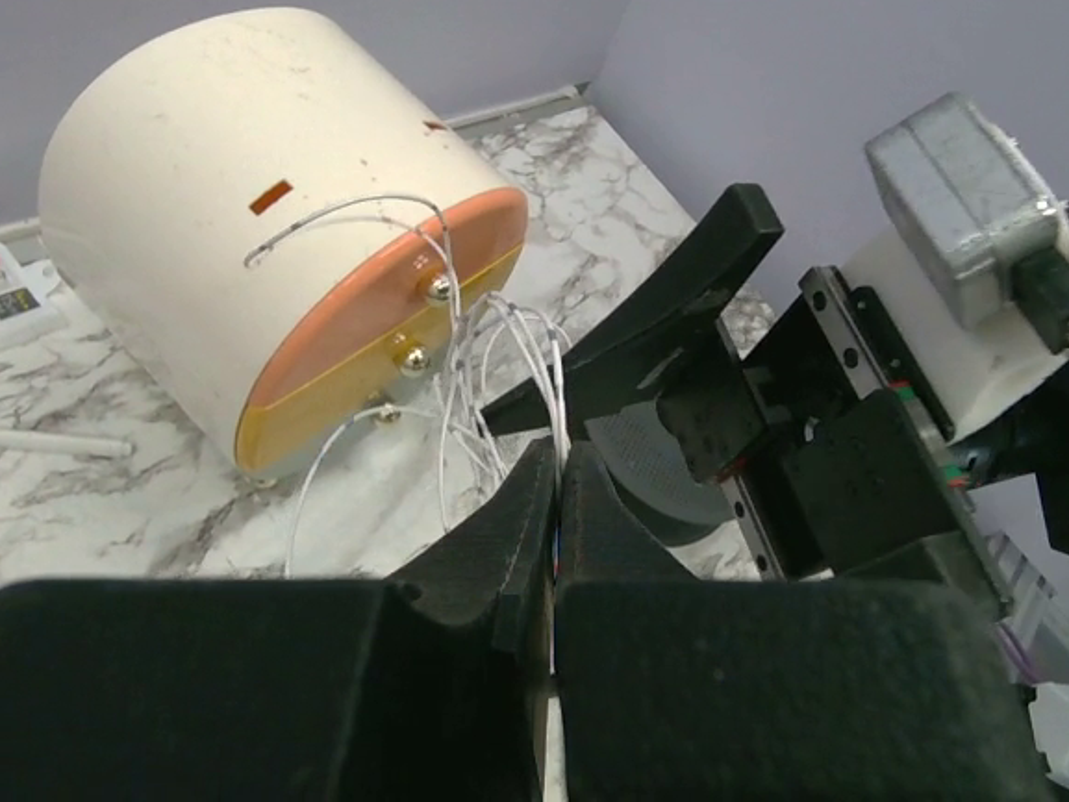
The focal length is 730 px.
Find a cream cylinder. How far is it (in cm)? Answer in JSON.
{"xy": [251, 121], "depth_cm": 36.2}
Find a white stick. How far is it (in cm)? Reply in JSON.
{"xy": [12, 439], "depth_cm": 45.4}
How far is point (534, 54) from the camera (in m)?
0.814
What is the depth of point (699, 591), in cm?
3.3
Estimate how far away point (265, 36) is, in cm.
39.1
